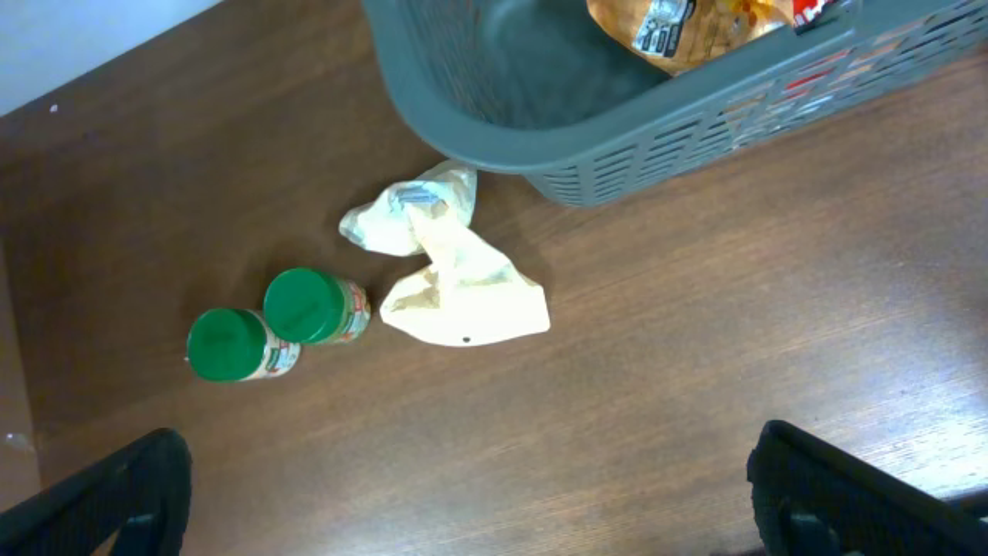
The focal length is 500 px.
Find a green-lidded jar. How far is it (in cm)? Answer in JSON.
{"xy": [317, 309], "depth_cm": 43.0}
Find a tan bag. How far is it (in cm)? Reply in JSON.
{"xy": [676, 31], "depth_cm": 39.3}
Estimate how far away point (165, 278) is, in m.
0.570
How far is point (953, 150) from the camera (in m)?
0.417
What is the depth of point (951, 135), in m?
0.418
